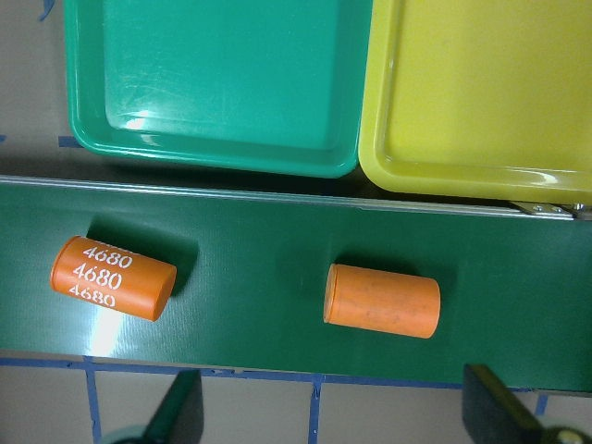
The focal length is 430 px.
Query: If the end effector should aim straight at the green tray located at (243, 85), what in-plane move is needed?
Result: Left: 2.3 inches / up: 6.0 inches.
Query: what depth is the plain orange cylinder located at (364, 298) at
Result: 12.5 inches.
Query: Looking at the gripper, is the plain orange cylinder located at (364, 298) off to its left or its right?
Result: Right.
Query: how far ahead of the gripper tips is the green tray located at (243, 85) along its axis
Result: 9.0 inches.
